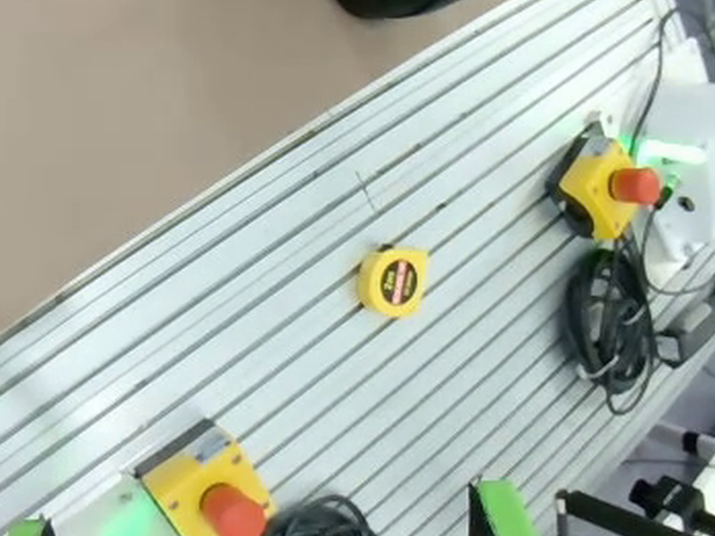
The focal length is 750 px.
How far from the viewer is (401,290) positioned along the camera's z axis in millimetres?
634

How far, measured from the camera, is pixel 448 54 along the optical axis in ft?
2.168

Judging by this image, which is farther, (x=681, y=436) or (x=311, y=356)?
(x=681, y=436)

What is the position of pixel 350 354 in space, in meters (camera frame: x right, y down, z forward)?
(-0.006, 0.074, 0.643)

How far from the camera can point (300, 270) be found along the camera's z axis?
1.983 feet

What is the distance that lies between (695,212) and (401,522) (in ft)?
1.566

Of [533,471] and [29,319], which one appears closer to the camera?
[29,319]

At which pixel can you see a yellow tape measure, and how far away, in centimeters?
(393,278), 63.1 centimeters

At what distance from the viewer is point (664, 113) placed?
0.782 meters

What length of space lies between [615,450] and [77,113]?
0.760 metres

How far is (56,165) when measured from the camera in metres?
0.354

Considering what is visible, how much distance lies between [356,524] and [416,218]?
279 millimetres

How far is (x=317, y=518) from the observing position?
636mm

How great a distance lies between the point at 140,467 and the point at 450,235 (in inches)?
13.56

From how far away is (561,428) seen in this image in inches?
32.21

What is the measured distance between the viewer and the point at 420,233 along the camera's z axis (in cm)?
66.9

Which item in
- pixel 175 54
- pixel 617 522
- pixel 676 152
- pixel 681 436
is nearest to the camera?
pixel 175 54

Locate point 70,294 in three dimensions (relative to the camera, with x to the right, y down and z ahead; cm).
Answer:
(-20.3, 1.8, 50.3)
